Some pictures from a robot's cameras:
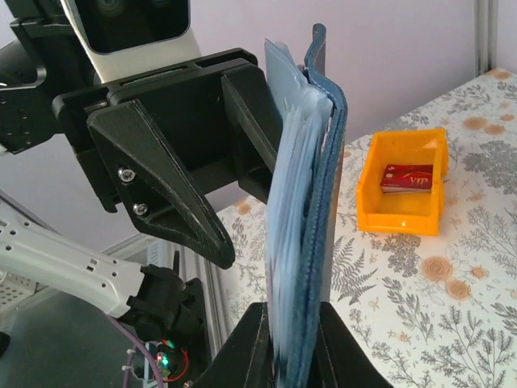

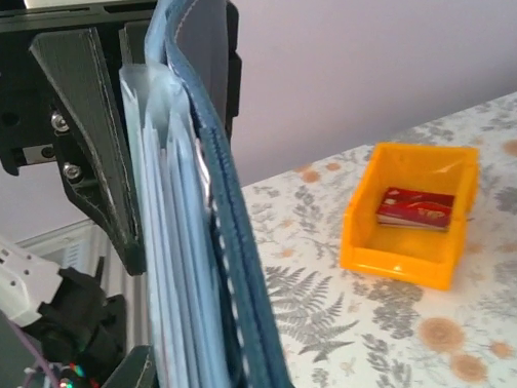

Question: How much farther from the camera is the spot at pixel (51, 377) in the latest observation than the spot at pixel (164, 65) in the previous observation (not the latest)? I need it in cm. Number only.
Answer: 33.9

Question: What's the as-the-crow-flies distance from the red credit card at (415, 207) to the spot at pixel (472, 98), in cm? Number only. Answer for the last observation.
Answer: 31.0

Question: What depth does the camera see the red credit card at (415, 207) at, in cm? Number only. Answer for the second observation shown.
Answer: 60.6

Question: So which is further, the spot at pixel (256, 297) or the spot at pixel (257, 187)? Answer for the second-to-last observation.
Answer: spot at pixel (256, 297)

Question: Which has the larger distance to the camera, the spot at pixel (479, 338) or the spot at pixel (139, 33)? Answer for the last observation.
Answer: spot at pixel (479, 338)

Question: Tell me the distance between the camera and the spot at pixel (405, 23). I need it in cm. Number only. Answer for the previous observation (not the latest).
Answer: 65.0

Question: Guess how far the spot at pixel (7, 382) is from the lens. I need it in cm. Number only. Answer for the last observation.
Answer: 54.6

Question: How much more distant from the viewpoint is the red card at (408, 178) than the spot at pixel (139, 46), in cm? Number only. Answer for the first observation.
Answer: 41.8

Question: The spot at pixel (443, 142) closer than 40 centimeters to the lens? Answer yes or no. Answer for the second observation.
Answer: No

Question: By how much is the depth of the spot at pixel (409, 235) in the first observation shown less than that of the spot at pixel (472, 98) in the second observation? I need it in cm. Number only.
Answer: 27.8

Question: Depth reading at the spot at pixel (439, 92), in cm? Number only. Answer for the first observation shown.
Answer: 76.2

